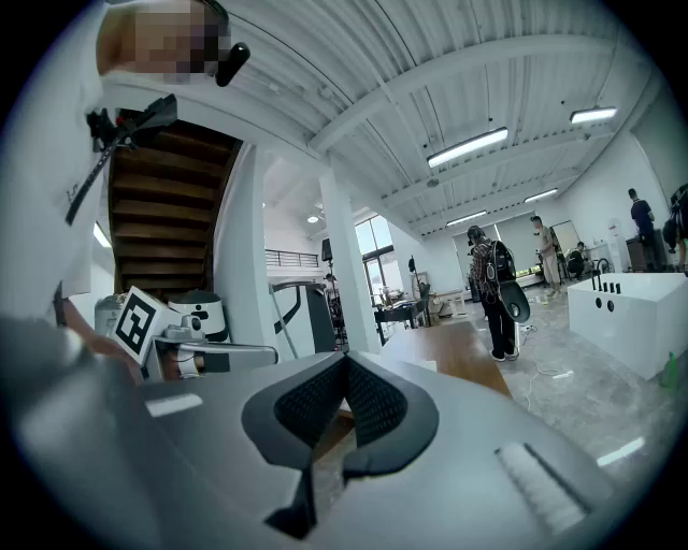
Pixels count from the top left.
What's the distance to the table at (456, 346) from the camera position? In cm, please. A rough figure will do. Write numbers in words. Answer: Seventy-two centimetres
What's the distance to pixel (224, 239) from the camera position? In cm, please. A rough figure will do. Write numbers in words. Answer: One hundred seventy-three centimetres
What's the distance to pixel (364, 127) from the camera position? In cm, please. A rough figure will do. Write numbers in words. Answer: One hundred forty-eight centimetres
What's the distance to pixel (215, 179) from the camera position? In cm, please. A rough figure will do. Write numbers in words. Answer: One hundred thirty-four centimetres
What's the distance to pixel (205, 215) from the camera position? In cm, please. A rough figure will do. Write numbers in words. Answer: One hundred fifty centimetres
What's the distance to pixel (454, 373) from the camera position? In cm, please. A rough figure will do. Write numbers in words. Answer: Fifty centimetres
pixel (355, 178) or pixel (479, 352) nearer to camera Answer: Pixel (479, 352)
